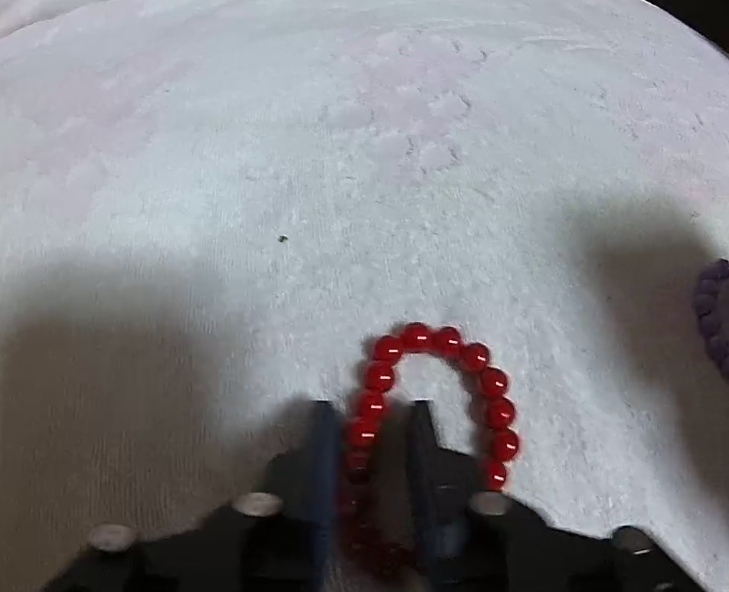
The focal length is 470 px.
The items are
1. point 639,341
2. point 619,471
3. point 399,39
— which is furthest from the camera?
point 399,39

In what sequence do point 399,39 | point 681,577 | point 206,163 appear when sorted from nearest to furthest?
point 681,577 → point 206,163 → point 399,39

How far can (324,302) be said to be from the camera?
149 mm

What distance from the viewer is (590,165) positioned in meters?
0.201

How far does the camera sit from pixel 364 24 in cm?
26.6

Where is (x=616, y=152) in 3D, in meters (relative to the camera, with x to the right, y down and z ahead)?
(0.131, -0.075, 0.212)

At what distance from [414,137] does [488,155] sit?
0.033m

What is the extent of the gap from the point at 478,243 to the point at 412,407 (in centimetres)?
7.3

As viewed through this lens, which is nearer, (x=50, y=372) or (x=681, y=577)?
(x=681, y=577)

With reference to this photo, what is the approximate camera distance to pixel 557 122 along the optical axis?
219mm

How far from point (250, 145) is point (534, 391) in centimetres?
14.6

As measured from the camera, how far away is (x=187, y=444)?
11.9 cm

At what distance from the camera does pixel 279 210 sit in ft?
0.554

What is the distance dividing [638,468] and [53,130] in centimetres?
28.7

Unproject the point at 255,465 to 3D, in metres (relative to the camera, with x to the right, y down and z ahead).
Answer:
(-0.029, 0.045, 0.118)

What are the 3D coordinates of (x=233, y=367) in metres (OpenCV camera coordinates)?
(-0.039, 0.021, 0.133)

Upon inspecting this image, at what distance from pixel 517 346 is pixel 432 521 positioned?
0.257ft

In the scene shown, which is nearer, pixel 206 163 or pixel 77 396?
pixel 77 396

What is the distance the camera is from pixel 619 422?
5.10 inches

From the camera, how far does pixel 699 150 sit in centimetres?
23.5

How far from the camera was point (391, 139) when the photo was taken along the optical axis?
195mm

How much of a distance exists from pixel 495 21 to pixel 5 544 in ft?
1.316

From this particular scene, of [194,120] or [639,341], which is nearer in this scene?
[639,341]
